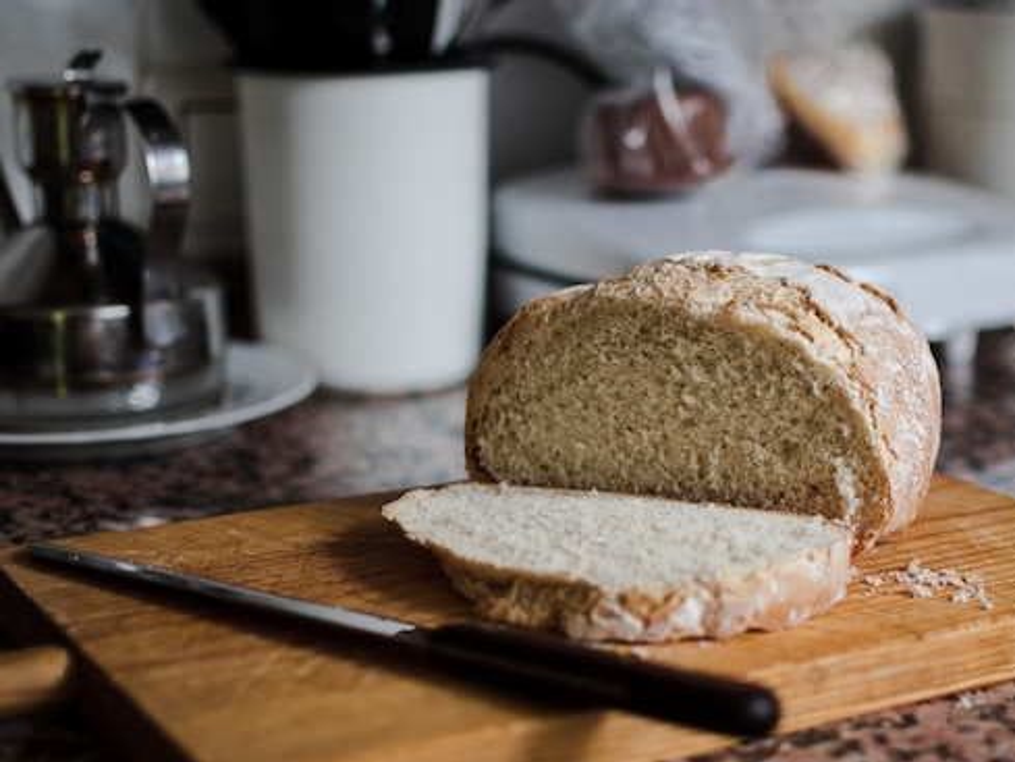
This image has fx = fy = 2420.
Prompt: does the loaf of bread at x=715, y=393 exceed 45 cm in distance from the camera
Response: Yep

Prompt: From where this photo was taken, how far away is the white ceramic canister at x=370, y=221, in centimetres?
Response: Roughly 111.2 cm.

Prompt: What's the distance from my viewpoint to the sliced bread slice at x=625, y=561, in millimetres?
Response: Approximately 794 mm.

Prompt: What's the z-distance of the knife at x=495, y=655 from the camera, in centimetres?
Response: Around 74.2 cm.

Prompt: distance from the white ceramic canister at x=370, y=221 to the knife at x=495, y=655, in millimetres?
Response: Around 412 mm, point to point.

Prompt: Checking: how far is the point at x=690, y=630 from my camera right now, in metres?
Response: It's roughly 0.773 m from the lens.

